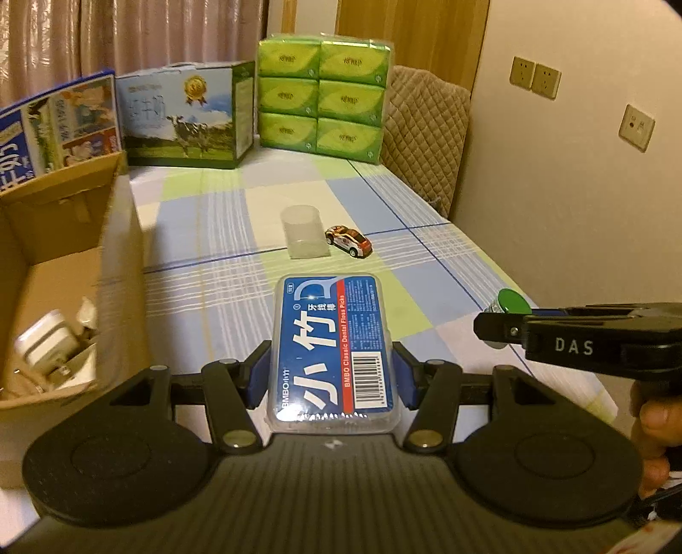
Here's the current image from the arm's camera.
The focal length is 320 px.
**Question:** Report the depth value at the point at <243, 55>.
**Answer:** 122.5 cm

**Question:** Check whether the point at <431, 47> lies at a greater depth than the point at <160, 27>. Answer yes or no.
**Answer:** no

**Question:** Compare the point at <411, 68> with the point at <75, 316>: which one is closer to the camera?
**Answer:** the point at <75, 316>

